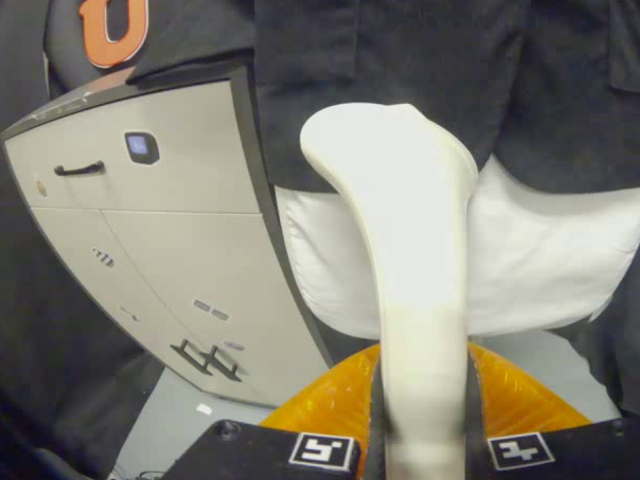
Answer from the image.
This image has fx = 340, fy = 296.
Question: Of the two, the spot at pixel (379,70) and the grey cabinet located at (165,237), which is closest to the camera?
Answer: the spot at pixel (379,70)

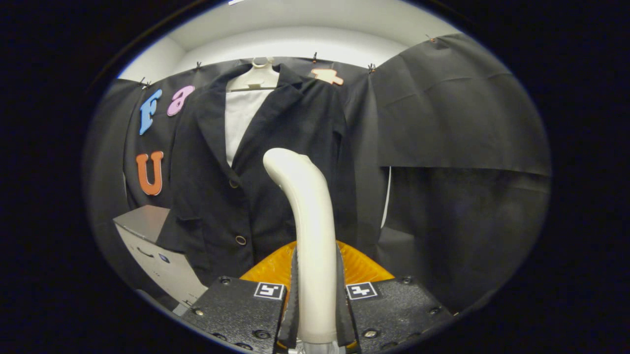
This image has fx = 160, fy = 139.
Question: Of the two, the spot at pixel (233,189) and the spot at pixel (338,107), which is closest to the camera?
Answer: the spot at pixel (233,189)

